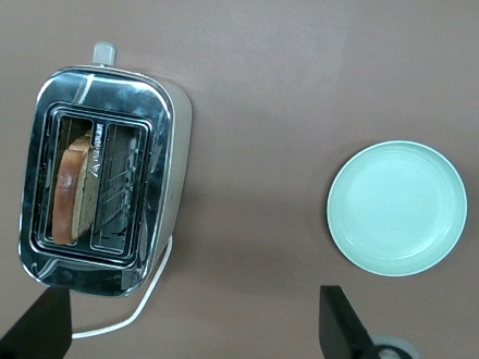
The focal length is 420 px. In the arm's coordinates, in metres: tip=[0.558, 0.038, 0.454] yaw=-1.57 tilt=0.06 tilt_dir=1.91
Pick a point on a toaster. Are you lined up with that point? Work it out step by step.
Toaster: at (107, 157)
Going straight down, the gripper lands at: (233, 143)
Error right in the image ≈ -0.134 m
Error up in the image ≈ 0.009 m (measured parallel to the ground, though from here the point appears below the landing spot)
Image right, in the arm's axes = (cos(yaw), sin(yaw)) = (cos(-1.57), sin(-1.57)) = (0.001, -1.000)
Image up, in the arm's axes = (-sin(yaw), cos(yaw)) = (1.000, 0.001)
Move = error right × image right + error up × image up = -0.134 × (0.001, -1.000) + 0.009 × (1.000, 0.001) = (0.009, 0.134) m
Goal = tip + move = (0.558, 0.038) + (0.009, 0.134) = (0.567, 0.172) m
Distance to move = √(0.009² + 0.134²) = 0.134 m
Lined up (within 0.02 m)? 0.134 ≥ 0.02, so no
